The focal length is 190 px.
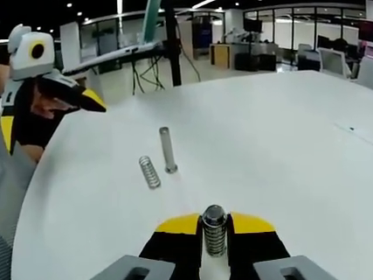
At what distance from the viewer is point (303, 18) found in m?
3.959

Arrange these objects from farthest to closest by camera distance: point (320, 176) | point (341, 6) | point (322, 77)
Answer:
1. point (341, 6)
2. point (322, 77)
3. point (320, 176)

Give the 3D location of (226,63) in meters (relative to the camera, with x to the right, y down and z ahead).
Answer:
(1.083, -2.130, 4.763)

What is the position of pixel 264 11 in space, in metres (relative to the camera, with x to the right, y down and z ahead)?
(2.490, -4.306, 4.663)

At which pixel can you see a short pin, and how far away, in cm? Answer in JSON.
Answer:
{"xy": [215, 235], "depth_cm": 11.0}

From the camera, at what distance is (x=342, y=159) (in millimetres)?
200

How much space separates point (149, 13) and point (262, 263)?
0.531 metres

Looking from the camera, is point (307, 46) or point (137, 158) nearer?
point (137, 158)

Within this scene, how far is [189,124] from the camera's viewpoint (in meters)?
0.348

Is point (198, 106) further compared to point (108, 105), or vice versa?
point (108, 105)

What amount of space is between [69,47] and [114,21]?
5.255 ft

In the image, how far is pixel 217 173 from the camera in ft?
0.731

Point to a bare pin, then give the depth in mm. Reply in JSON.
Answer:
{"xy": [168, 149], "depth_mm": 216}

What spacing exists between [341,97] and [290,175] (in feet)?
1.563

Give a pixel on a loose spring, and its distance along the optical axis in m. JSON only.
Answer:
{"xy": [149, 171], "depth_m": 0.226}

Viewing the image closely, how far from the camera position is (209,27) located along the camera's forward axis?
203.74 inches

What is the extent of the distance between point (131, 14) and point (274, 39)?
4650mm

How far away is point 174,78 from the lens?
2.261 feet

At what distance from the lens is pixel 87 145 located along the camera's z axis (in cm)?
31.9

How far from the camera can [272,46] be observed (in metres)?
4.549
